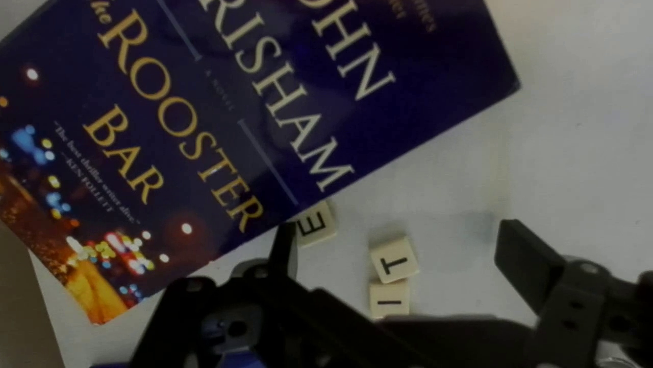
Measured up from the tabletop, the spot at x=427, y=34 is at 3 centimeters.
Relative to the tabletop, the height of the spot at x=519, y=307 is 0 centimeters.
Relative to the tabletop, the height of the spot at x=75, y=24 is 3 centimeters.
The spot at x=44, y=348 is 0 centimeters above the tabletop.
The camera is 16 centimeters above the tabletop.
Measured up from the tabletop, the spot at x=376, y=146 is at 3 centimeters.
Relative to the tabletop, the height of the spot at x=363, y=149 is 3 centimeters.
